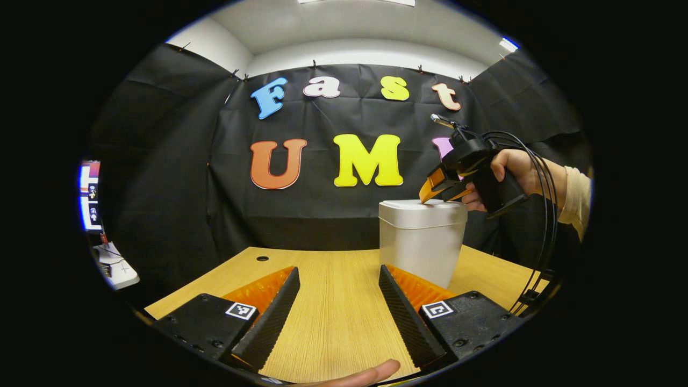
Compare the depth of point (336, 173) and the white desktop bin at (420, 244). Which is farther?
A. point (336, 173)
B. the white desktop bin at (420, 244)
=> A
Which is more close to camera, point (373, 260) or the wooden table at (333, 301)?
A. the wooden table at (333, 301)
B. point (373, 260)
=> A
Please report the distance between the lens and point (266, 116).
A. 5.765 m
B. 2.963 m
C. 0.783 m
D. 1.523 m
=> C
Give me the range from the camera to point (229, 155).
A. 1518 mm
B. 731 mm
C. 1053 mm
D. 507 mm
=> B
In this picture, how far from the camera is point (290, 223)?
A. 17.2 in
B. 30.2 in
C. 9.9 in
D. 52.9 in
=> B
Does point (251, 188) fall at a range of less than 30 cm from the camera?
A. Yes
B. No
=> B
